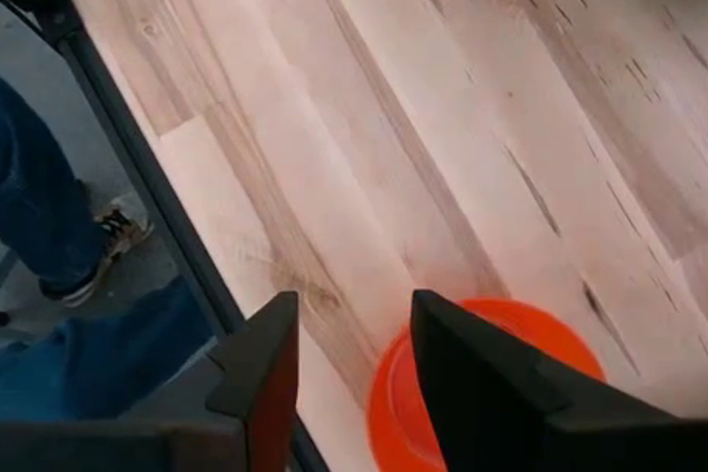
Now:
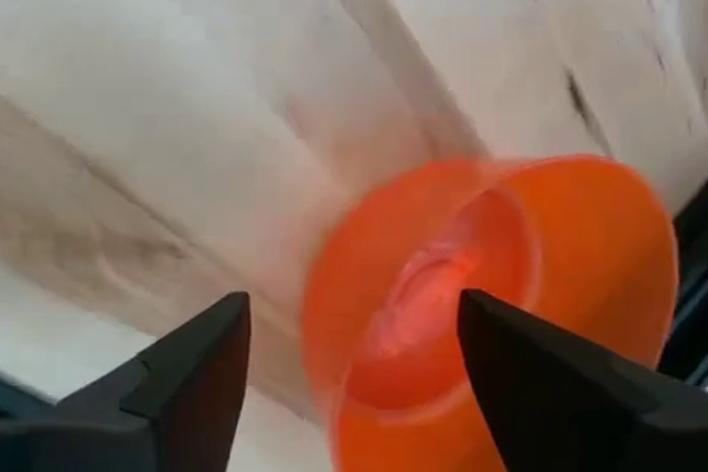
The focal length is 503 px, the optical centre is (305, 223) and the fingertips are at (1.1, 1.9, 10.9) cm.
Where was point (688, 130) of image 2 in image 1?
[707, 355]
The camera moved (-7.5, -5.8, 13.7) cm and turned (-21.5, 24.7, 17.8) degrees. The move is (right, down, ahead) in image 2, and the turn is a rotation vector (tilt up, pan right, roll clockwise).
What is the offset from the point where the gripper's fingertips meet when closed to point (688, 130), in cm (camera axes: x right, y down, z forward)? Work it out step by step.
Match in image 1: (707, 355)
Lens distortion: small
With the camera's turn undone = (707, 355) rotated by (21.5, -24.7, -17.8) degrees = (423, 81)
Parallax in x = 423 - 688 = -265 px
Pixels from centre = 423 - 305 = 118 px
Depth = (focal length * move right - pixels from centre * move ahead) / parallax = (503 * (-7.5) - 118 * 13.7) / (-265) = (-3772.5 - 1616.6) / (-265) = -5389.1 / (-265) = 20.3 cm
Right of the camera ≈ 15.7 cm
Down from the camera ≈ -3.8 cm
From the fingertips = (right, down, depth) - fingertips = (15.7, -3.8, 20.3) - (1.1, 1.9, 10.9) = (14.6, -5.7, 9.4) cm
Between the fingers? no
